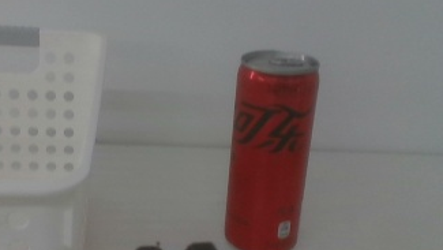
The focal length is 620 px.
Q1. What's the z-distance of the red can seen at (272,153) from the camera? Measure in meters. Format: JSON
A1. {"estimate_m": 0.428}

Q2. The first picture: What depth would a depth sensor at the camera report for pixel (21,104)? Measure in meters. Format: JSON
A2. {"estimate_m": 0.499}

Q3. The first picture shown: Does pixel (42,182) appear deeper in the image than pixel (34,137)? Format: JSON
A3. {"estimate": false}

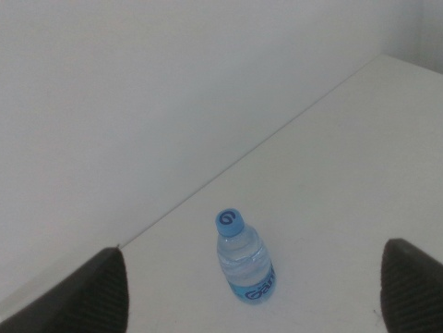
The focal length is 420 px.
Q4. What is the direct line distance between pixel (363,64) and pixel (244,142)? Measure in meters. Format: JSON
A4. {"estimate_m": 0.317}

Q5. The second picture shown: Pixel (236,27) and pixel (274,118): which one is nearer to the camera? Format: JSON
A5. {"estimate": "pixel (236,27)"}

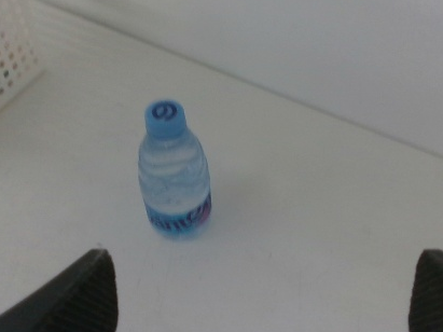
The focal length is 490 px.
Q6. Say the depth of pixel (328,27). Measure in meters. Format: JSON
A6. {"estimate_m": 0.522}

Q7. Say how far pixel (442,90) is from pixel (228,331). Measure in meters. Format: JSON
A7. {"estimate_m": 0.326}

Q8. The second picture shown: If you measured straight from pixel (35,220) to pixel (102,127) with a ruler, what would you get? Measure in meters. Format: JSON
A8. {"estimate_m": 0.163}

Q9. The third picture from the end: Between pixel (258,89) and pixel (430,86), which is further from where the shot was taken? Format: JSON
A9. {"estimate": "pixel (430,86)"}

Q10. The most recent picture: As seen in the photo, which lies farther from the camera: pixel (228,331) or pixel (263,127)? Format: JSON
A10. {"estimate": "pixel (263,127)"}

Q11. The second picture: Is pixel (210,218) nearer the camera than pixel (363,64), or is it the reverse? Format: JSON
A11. {"estimate": "pixel (210,218)"}

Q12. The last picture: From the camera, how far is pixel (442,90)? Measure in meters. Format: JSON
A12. {"estimate_m": 0.507}

